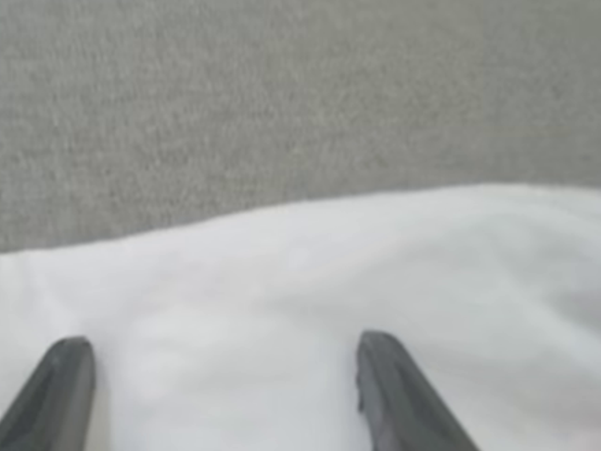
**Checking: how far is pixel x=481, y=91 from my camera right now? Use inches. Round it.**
~7 inches.

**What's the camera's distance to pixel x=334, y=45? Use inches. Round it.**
~7 inches.

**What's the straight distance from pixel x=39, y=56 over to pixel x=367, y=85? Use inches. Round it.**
~3 inches.

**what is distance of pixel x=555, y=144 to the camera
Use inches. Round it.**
~6 inches.

